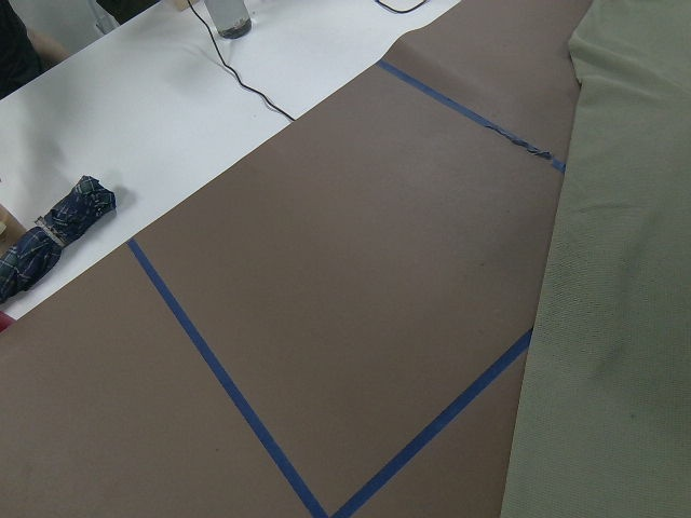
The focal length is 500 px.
- point (464, 85) range from camera: 62.5 centimeters
- viewer distance to point (368, 86): 66.0 centimeters
- farther from camera (point (99, 230) vs point (44, 465)): Point (99, 230)
- point (343, 403) camera depth: 44.4 centimeters
- point (550, 427) distance from viewpoint: 39.8 centimeters
- point (145, 26) depth (from camera): 107.2 centimeters
- straight-line distance point (343, 403) to point (550, 427): 17.0 centimeters
- Distance (point (464, 85), point (145, 26)): 78.4 centimeters
